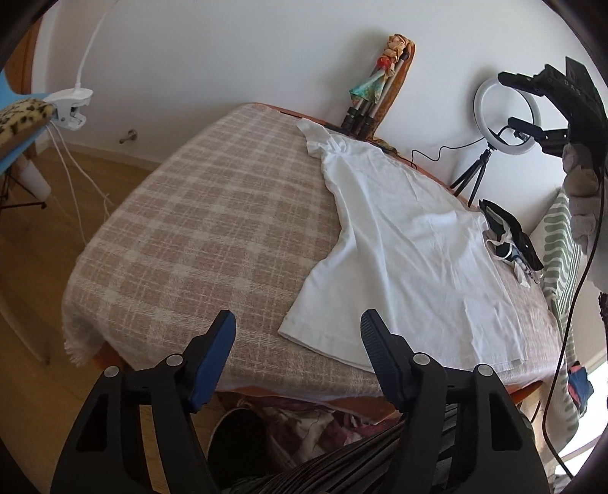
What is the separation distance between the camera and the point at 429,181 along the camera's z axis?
1.691ft

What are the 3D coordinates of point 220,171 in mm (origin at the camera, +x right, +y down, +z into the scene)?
(-97, -98, 263)

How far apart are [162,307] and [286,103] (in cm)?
62.6

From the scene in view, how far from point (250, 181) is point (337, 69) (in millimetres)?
477

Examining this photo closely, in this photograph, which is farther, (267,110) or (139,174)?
(139,174)

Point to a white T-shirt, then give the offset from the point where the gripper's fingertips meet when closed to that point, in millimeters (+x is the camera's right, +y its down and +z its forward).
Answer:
(410,247), offset (142, -40, 144)

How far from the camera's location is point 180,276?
0.532 ft

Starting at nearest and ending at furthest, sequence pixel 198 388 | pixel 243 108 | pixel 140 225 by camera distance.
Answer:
pixel 198 388 → pixel 140 225 → pixel 243 108

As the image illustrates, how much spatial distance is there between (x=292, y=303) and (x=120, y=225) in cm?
17.4

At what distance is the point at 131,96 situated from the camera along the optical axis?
20.31 inches

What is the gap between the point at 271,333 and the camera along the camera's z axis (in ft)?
0.52

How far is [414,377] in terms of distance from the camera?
6.4 cm

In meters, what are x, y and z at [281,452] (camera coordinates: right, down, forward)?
(-0.036, 0.404, 0.340)

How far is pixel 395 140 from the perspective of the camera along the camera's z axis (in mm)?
603

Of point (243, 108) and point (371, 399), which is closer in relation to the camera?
point (371, 399)

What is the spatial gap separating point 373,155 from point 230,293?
17.91 inches

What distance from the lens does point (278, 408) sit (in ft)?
1.31

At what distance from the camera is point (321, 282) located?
19.2 centimetres
